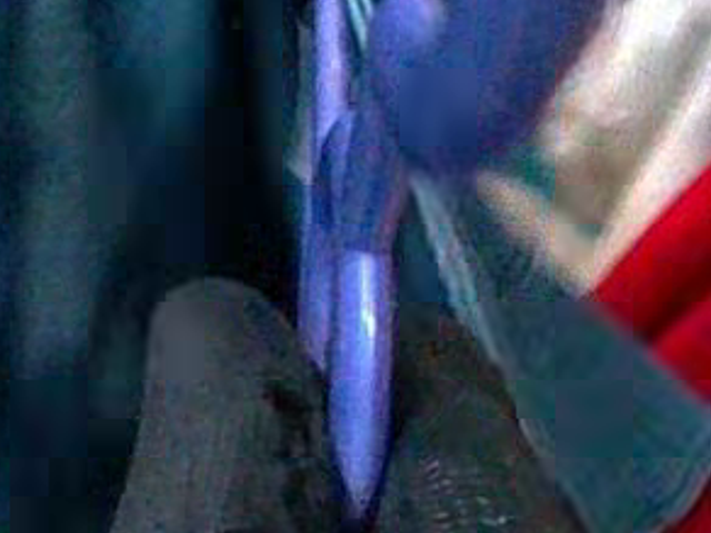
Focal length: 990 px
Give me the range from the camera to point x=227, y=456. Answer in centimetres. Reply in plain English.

The depth of point x=227, y=456 is 6.6 cm.

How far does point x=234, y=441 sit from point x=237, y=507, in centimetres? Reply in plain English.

In the real scene, point x=237, y=507 and point x=234, y=441 are separated by 0.6 cm, point to point.

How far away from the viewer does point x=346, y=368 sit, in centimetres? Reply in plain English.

Seen from the camera, point x=346, y=368 lies at a depth of 7.3 cm.

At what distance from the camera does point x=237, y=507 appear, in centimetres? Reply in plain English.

The distance from the camera to point x=237, y=507 is 6.2 cm.

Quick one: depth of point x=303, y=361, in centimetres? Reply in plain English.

Point x=303, y=361 sits 7.8 cm from the camera.

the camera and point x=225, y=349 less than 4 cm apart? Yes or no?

no

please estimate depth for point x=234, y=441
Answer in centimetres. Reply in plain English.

The camera sees point x=234, y=441 at a depth of 6.7 cm.

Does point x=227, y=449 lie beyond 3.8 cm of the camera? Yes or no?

yes

